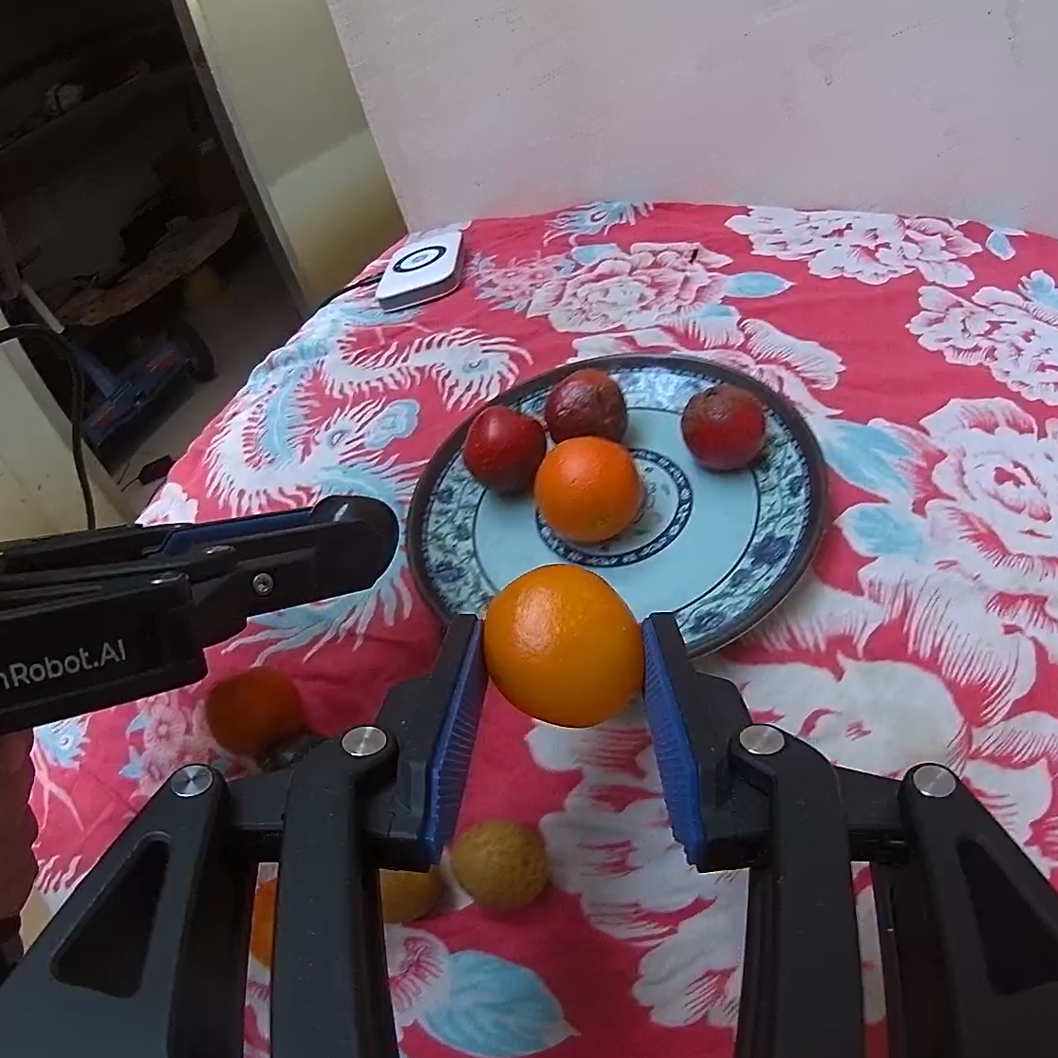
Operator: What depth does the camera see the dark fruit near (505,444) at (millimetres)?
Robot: 207 millimetres from the camera.
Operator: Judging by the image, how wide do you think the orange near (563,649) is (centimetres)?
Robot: It measures about 3.1 centimetres.
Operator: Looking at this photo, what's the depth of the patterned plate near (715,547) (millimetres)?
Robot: Maybe 184 millimetres.
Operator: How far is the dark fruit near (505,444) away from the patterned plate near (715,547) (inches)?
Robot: Straight line: 3.2 inches.
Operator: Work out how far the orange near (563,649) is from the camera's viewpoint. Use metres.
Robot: It's 0.110 metres away.
